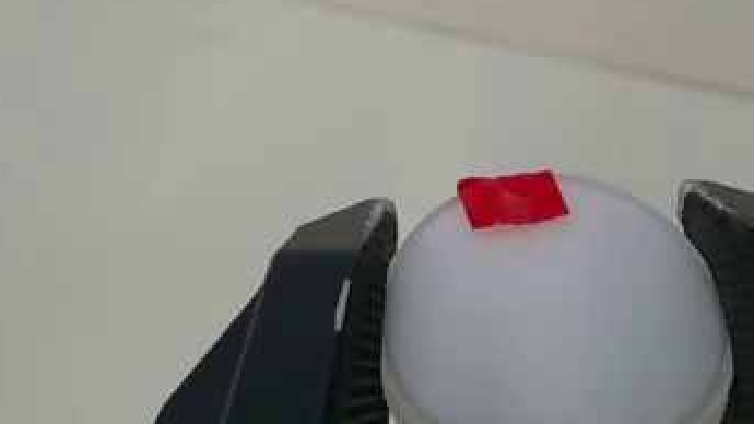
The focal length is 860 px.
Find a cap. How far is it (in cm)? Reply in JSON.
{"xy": [556, 350], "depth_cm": 7.8}
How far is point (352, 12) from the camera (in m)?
0.258
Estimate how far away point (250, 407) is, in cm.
6.2
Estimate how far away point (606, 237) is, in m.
0.087
